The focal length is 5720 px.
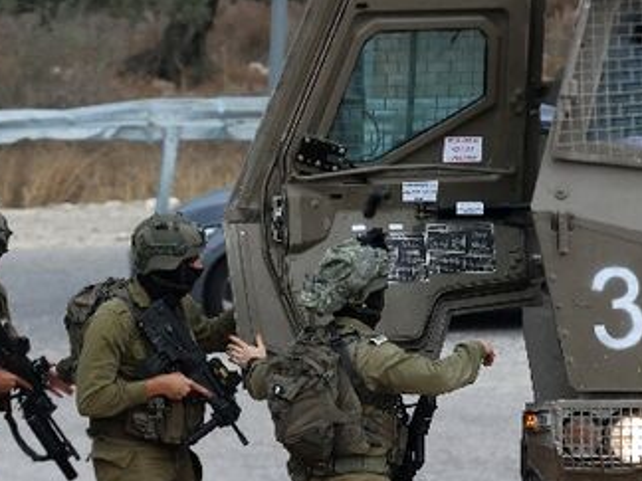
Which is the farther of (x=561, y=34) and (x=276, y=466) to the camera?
(x=561, y=34)

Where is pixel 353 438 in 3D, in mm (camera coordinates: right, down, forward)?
(95, 575, 16588)

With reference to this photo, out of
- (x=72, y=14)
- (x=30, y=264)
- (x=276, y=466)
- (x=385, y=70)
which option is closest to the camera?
(x=385, y=70)

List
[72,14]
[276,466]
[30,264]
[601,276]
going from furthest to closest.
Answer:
[72,14], [30,264], [276,466], [601,276]

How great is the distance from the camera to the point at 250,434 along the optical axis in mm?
26333

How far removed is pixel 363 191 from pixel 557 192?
2.51 metres

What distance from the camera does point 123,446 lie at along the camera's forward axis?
1807 cm

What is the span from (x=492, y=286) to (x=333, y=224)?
1.85ft

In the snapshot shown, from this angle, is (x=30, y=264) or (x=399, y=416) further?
(x=30, y=264)

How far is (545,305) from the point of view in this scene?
17.2 metres

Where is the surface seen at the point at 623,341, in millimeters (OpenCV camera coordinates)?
(852, 285, 16127)

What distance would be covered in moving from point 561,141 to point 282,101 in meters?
2.35

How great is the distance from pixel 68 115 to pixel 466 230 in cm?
1574

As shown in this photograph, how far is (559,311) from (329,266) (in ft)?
2.50

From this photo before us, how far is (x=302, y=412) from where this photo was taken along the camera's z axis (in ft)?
53.7

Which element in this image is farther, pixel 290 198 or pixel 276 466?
pixel 276 466

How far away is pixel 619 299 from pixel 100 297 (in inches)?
106

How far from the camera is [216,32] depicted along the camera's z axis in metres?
59.6

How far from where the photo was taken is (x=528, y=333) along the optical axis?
672 inches

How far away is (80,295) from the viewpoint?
18558 millimetres

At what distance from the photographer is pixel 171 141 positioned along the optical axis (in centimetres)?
3379

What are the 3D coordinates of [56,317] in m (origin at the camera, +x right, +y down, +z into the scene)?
(-1.39, 0.41, 30.15)

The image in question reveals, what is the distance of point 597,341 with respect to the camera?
16.2 m
